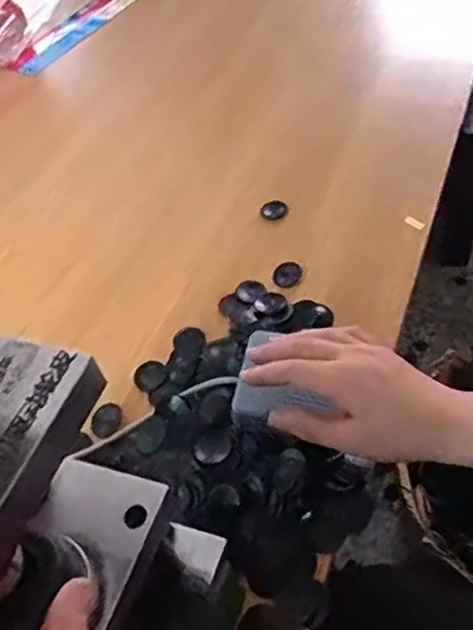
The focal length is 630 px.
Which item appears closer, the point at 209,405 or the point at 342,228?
the point at 209,405

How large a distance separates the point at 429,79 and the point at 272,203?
0.902 ft

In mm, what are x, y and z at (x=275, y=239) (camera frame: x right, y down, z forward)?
(41, -80, 660)

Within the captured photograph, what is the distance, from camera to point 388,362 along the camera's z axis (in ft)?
1.384

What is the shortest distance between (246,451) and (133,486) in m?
0.170

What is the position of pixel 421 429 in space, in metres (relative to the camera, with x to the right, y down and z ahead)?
(0.118, 0.073, 0.401)

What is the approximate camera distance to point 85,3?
1.094 meters

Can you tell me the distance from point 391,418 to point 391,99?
56.8cm

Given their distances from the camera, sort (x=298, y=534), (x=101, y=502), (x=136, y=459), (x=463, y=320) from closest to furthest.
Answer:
1. (x=101, y=502)
2. (x=298, y=534)
3. (x=136, y=459)
4. (x=463, y=320)

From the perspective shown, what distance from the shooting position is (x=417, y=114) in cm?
81.9

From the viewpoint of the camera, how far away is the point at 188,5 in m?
1.107

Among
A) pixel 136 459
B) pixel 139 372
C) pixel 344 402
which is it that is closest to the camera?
pixel 344 402

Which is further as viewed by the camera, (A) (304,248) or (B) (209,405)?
(A) (304,248)

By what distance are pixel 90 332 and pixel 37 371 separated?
0.387 metres

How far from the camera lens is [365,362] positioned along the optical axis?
418 millimetres

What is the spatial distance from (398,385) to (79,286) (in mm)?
365

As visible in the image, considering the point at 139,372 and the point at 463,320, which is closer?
the point at 139,372

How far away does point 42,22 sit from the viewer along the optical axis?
3.551 ft

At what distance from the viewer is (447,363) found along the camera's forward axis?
984 mm

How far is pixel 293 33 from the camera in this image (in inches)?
42.68

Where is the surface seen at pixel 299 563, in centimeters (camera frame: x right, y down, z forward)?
(4.5, 17.4, 45.5)

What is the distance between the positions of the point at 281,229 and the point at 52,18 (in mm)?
688

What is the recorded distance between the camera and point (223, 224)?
2.228ft
